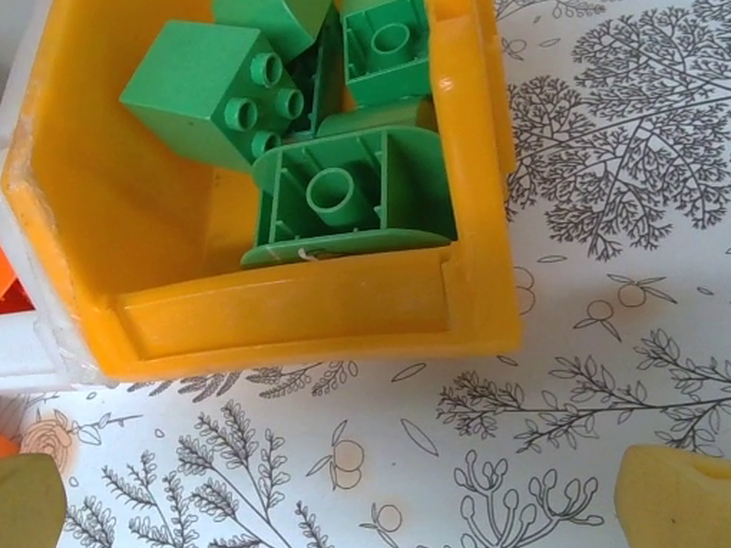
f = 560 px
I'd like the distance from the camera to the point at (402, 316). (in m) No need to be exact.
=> 0.13 metres.
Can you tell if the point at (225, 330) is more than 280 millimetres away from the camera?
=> No.
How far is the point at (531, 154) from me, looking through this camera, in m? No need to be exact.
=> 0.18 metres.
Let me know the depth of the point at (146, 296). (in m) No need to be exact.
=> 0.15 metres.
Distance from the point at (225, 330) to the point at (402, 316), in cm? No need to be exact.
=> 5 centimetres.
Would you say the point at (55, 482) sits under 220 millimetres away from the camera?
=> Yes.
